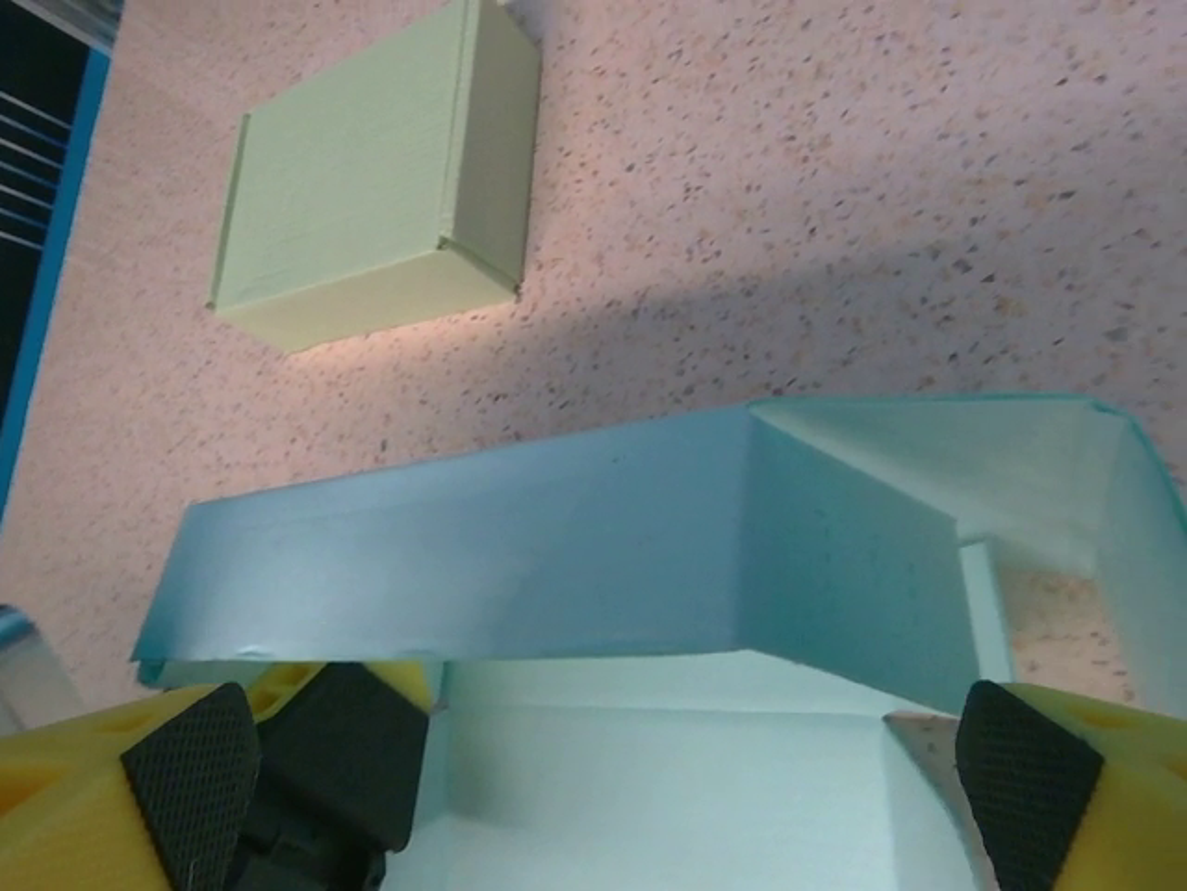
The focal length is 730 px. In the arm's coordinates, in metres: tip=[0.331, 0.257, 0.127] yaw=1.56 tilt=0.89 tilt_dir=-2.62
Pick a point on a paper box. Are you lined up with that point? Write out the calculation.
Paper box: pixel (677, 613)
Spot straight below the gripper: (844, 689)
Error right in the image ≈ 0.008 m (measured parallel to the ground, though from here the point appears left of the landing spot)
Error up in the image ≈ 0.014 m
Image right, in the arm's axes = (cos(yaw), sin(yaw)) = (cos(1.56), sin(1.56)) = (0.011, 1.000)
Image up, in the arm's axes = (-sin(yaw), cos(yaw)) = (-1.000, 0.011)
Move = error right × image right + error up × image up = 0.008 × (0.011, 1.000) + 0.014 × (-1.000, 0.011) = (-0.014, 0.008) m
Target = tip + move = (0.331, 0.257) + (-0.014, 0.008) = (0.317, 0.265) m
Length of the move = √((-0.014)² + 0.008²) = 0.016 m
Lined up (within 0.02 m)? 0.016 < 0.02, so yes
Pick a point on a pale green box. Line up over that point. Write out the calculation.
Pale green box: pixel (377, 203)
Spot straight below the gripper: (844, 689)
Error right in the image ≈ -0.144 m
Error up in the image ≈ 0.173 m
Image right, in the arm's axes = (cos(yaw), sin(yaw)) = (cos(1.56), sin(1.56)) = (0.011, 1.000)
Image up, in the arm's axes = (-sin(yaw), cos(yaw)) = (-1.000, 0.011)
Move = error right × image right + error up × image up = -0.144 × (0.011, 1.000) + 0.173 × (-1.000, 0.011) = (-0.175, -0.142) m
Target = tip + move = (0.331, 0.257) + (-0.175, -0.142) = (0.156, 0.115) m
Length of the move = √((-0.175)² + (-0.142)²) = 0.225 m
Lined up before the move (within 0.02 m)? 0.225 ≥ 0.02, so no
